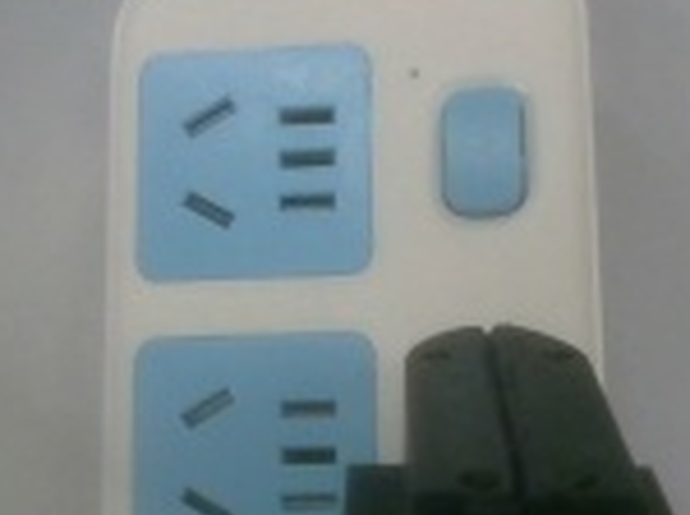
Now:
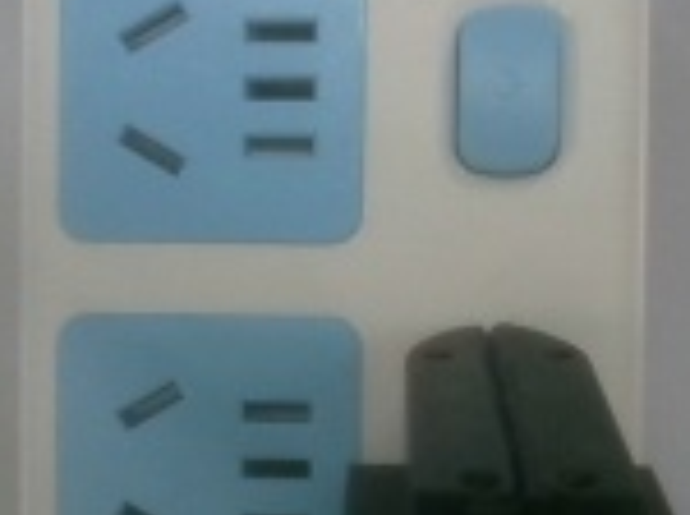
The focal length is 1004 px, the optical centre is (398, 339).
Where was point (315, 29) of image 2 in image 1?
[332, 113]
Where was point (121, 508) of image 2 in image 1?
[184, 493]
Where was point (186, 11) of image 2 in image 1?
[234, 104]
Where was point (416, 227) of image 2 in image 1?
[415, 259]
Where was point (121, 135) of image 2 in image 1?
[184, 199]
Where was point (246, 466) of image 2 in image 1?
[284, 455]
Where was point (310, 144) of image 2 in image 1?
[331, 199]
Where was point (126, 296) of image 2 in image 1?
[188, 323]
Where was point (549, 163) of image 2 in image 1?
[518, 206]
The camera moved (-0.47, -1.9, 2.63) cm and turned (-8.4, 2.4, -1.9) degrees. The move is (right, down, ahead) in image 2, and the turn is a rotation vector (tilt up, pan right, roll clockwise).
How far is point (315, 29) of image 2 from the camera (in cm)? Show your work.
Same point in image 1: (332, 113)
Lens distortion: small
With the camera's turn undone = (332, 113) rotated by (8.4, -2.4, 1.9) degrees = (296, -52)
Shift in y = -52 - 29 = -81 px
Pixels from centre = -52 - 339 = -391 px
Depth = (focal length · move down - pixels from centre · move ahead) / shift = (1004 · (-1.9) - (-391) · 2.63) / (-81) = (-1907.6 - (-1028.33)) / (-81) = -879.27 / (-81) = 10.9 cm
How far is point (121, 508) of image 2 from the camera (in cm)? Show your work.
Same point in image 1: (184, 493)
Lens distortion: small
With the camera's turn undone = (184, 493) rotated by (8.4, -2.4, 1.9) degrees = (140, 338)
Shift in y = 338 - 508 = -170 px
Pixels from centre = 338 - 339 = -1 px
Depth = (focal length · move down - pixels from centre · move ahead) / shift = (1004 · (-1.9) - (-1) · 2.63) / (-170) = (-1907.6 - (-2.63)) / (-170) = -1904.97 / (-170) = 11.2 cm
